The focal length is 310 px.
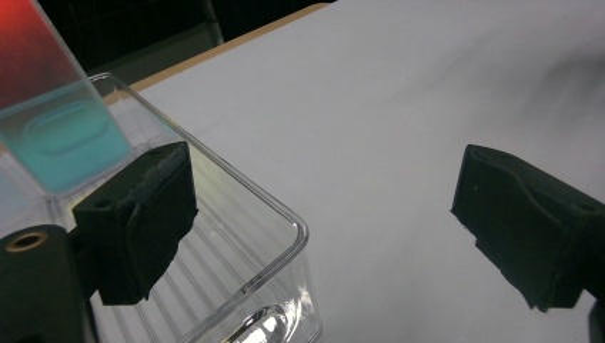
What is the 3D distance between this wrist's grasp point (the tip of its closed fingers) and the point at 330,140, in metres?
0.16

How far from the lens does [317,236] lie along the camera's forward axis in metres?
0.19

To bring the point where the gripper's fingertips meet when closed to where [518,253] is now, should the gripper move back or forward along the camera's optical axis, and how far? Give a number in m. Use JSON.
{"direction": "back", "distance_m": 0.036}

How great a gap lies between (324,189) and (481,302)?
0.370 ft

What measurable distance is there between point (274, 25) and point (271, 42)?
15.7cm

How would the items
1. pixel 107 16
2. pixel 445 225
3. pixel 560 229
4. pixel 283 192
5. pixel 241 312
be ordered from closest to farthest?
pixel 560 229 → pixel 241 312 → pixel 445 225 → pixel 283 192 → pixel 107 16

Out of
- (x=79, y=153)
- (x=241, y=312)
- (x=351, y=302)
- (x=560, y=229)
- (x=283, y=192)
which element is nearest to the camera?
(x=560, y=229)

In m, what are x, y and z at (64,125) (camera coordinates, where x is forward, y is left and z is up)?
(0.243, 0.188, 0.037)

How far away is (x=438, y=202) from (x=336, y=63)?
244mm

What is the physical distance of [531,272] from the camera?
6.9 cm

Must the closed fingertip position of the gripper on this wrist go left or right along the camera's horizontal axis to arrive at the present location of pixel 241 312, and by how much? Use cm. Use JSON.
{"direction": "left", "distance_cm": 2.3}

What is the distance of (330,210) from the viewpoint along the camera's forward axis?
0.20m

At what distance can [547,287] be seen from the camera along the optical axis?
0.07 metres

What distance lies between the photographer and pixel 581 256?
2.40 inches

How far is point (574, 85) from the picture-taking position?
0.896 feet

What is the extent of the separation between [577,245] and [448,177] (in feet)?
0.52

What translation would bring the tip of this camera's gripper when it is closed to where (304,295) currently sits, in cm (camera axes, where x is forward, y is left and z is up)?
(5.4, 0.4, -6.9)

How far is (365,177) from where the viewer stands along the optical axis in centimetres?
22.2

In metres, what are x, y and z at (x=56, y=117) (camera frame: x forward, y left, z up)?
(0.239, 0.192, 0.042)

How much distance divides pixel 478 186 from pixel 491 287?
10.0 centimetres

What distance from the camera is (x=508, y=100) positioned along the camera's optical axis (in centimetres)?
27.0

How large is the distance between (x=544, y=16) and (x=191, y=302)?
51.5cm

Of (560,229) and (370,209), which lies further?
(370,209)

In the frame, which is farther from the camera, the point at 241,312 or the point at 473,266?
the point at 473,266

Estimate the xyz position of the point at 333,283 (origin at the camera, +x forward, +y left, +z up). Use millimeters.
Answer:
(165, -16, -60)

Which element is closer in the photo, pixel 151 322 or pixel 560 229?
pixel 560 229

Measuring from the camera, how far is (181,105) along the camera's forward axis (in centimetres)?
35.8
